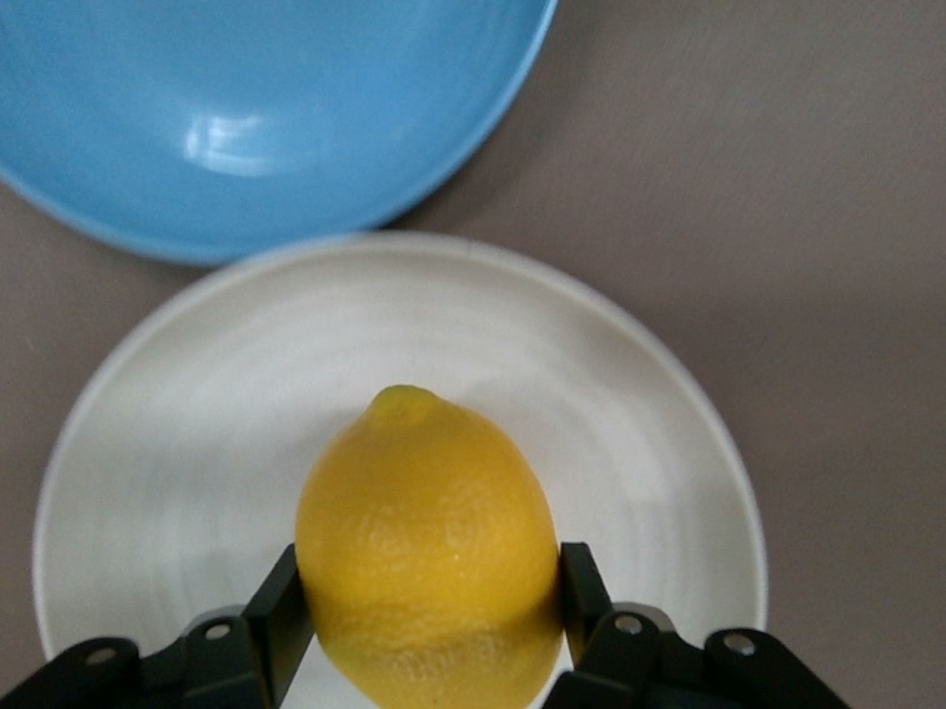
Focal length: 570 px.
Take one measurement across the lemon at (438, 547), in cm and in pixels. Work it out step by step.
Actual span ~ 6.3 cm
Edges: (296, 547), (556, 547)
Span in pixels = 556 - 296 = 260 px
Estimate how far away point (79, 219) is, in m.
0.160
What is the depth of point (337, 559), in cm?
12.8
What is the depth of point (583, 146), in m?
0.185
